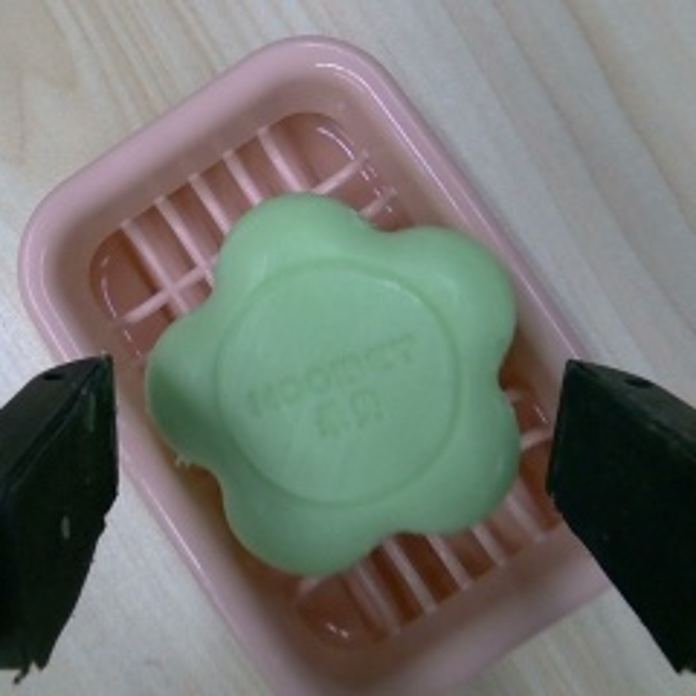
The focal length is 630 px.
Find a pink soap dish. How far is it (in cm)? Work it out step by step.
Position in the image: (300, 123)
Endpoints: (157, 119), (512, 645)
Size in pixels = sqrt((512 - 157)^2 + (645 - 119)^2) = 635 px
Physical size: about 12.1 cm
Depth = focal length * physical size / size in pixels = 630 * 12.1 / 635 = 12.0 cm
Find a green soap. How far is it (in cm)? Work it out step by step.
Position in the image: (326, 395)
Endpoints: (327, 197), (335, 568)
Size in pixels = sqrt((335 - 327)^2 + (568 - 197)^2) = 371 px
Physical size: about 6.1 cm
Depth = focal length * physical size / size in pixels = 630 * 6.1 / 371 = 10.4 cm
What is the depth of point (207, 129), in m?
0.123
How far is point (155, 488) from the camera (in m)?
0.120
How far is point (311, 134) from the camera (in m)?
0.131
